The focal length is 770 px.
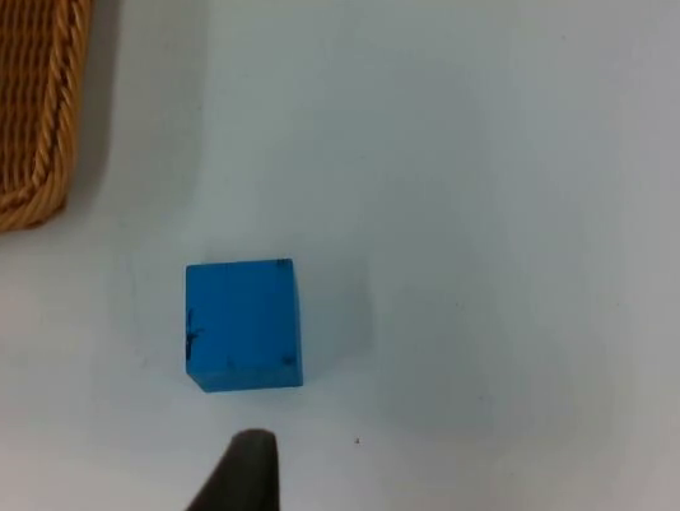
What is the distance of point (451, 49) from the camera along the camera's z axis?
0.449 m

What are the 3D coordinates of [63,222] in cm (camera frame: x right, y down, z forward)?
(-14.8, -1.8, 41.3)

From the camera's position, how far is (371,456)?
14.46 inches

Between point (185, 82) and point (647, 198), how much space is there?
0.850 feet

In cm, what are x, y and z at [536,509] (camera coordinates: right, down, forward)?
(9.0, 11.6, 35.8)

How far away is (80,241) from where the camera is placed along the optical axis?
1.342ft

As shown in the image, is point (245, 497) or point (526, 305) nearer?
point (245, 497)

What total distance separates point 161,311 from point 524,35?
0.838 ft

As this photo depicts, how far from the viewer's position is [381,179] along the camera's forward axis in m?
0.420

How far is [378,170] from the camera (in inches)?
16.60

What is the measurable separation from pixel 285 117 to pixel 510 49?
0.133m

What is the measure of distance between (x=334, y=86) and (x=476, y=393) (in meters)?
0.188

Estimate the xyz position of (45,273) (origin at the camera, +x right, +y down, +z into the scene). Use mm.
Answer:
(-154, 9, 403)

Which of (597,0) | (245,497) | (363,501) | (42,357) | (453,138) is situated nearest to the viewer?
(245,497)

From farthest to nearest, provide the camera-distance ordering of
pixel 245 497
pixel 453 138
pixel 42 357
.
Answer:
pixel 453 138
pixel 42 357
pixel 245 497

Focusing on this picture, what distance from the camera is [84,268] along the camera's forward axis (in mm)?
404

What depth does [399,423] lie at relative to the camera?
1.223 feet

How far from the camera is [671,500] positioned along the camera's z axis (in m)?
0.359

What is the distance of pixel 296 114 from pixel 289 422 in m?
0.172

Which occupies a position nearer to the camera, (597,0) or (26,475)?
(26,475)

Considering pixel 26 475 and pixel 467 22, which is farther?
pixel 467 22

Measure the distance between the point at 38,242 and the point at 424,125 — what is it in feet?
0.713

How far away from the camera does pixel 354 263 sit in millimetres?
403
